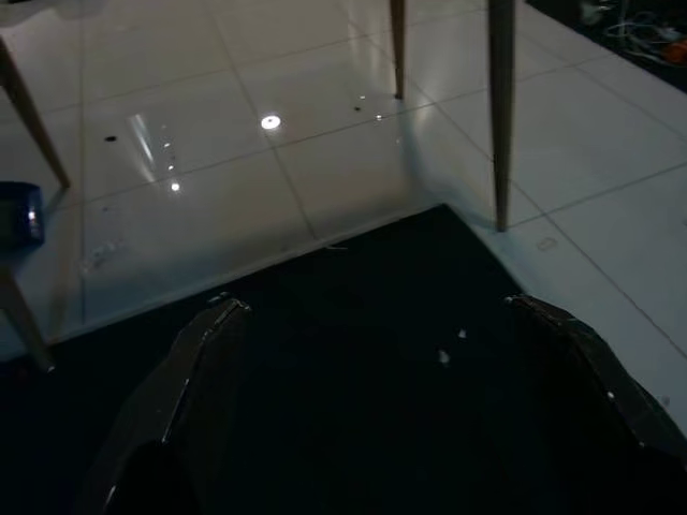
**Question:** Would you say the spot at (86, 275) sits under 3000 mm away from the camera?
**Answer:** yep

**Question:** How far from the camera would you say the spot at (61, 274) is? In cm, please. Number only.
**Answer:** 103.1

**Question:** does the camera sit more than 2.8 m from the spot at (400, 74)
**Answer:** nope

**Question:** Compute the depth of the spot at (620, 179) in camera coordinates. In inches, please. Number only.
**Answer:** 44.9

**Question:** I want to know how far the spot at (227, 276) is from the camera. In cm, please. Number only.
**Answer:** 100.0

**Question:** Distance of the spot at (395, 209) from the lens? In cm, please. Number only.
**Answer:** 110.9

